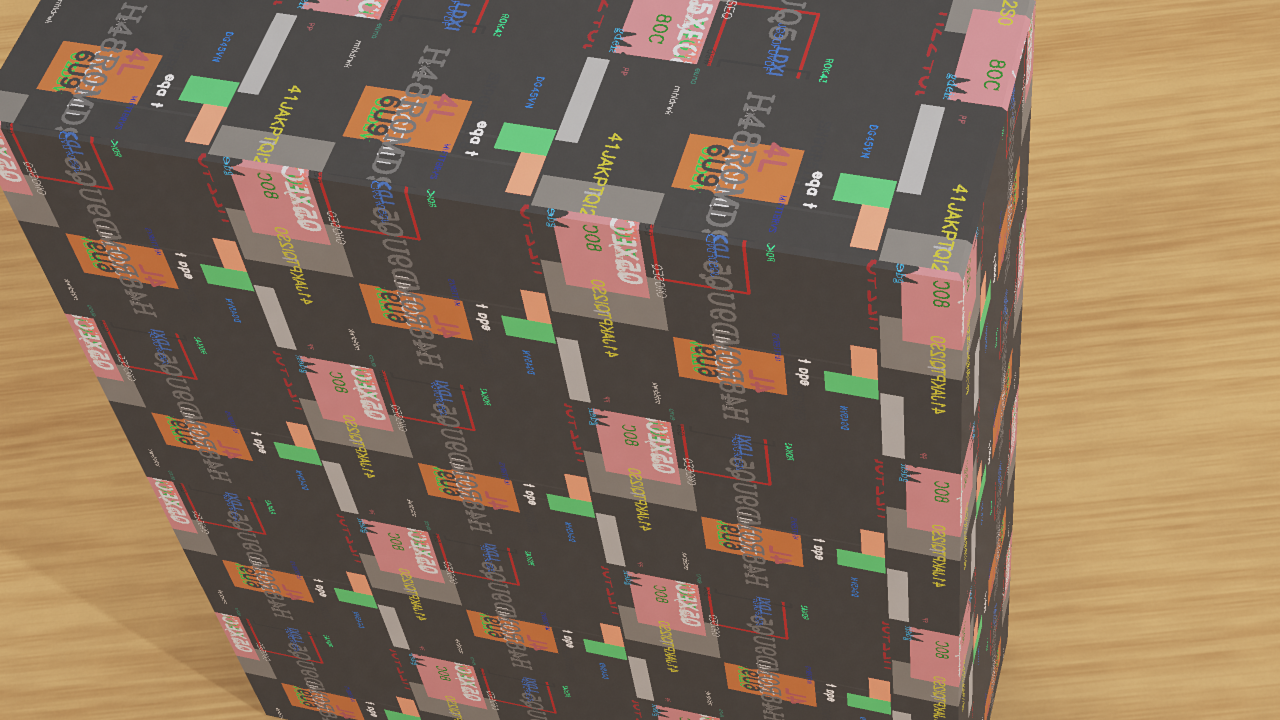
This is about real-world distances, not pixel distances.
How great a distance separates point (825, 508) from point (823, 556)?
1.6 cm

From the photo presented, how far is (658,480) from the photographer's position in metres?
0.398

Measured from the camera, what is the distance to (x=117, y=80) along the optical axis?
1.213 ft

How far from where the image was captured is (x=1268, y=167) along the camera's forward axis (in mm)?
593

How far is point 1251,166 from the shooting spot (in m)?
0.594

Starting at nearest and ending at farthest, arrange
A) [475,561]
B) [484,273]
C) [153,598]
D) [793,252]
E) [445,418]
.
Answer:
[793,252] < [484,273] < [445,418] < [475,561] < [153,598]

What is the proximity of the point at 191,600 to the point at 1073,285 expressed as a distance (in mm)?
226

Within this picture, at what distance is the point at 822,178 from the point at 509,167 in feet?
0.153

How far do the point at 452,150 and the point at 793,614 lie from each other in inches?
4.64

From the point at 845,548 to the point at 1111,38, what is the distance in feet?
0.884

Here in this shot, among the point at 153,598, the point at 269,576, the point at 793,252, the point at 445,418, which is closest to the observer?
the point at 793,252

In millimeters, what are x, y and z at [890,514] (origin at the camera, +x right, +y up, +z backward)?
(41, -25, -386)

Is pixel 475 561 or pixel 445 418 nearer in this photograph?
pixel 445 418

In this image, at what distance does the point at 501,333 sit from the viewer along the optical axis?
1.230ft

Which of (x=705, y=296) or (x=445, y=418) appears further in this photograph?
(x=445, y=418)

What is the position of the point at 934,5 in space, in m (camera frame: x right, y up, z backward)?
(0.045, 0.054, -0.361)

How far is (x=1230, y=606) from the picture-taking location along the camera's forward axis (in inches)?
20.56

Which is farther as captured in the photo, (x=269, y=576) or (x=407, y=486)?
(x=269, y=576)

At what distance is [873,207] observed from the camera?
339mm

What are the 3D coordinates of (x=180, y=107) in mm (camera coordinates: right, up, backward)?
(-71, 39, -365)

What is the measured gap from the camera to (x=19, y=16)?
2.207 feet

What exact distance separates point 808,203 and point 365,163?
0.221ft

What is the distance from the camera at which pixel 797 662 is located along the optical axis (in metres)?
0.438
